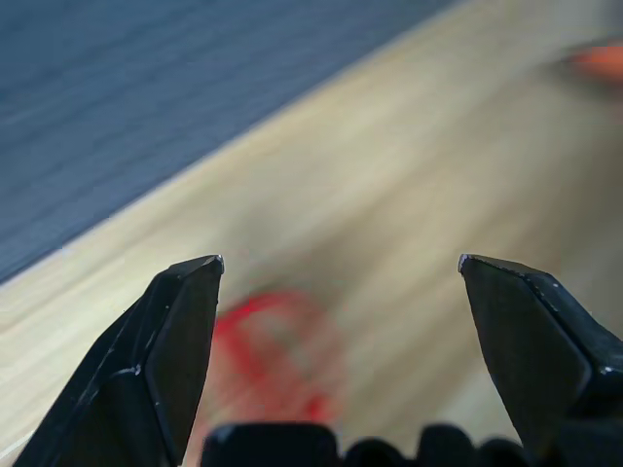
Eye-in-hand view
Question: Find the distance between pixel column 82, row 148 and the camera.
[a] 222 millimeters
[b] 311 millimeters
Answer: [a]

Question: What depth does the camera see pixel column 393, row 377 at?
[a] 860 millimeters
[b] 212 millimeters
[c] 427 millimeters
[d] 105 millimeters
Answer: [b]

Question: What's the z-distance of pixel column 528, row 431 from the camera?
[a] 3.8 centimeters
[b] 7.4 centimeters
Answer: [b]

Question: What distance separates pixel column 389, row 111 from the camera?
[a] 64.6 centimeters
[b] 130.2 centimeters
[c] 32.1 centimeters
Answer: [c]

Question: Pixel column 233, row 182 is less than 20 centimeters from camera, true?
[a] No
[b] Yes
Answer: [a]

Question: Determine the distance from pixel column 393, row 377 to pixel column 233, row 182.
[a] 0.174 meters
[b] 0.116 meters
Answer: [a]

